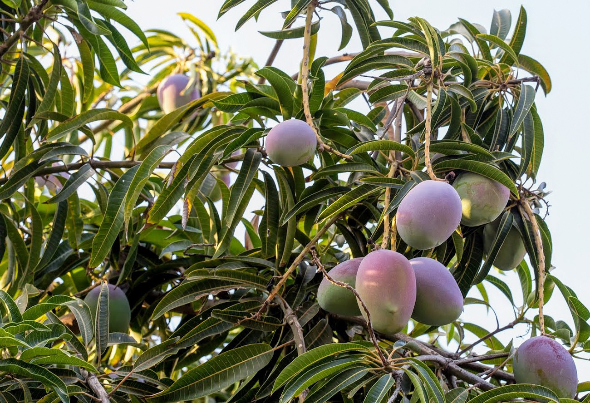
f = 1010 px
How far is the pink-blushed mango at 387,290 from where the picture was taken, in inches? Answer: 48.3 in
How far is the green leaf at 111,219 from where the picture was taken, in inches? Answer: 61.4 in
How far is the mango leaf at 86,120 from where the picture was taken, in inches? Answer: 66.9 in
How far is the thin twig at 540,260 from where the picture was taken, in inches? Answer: 54.3 in
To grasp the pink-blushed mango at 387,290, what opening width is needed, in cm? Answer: 7.0 cm
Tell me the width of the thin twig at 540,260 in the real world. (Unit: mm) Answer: 7 mm
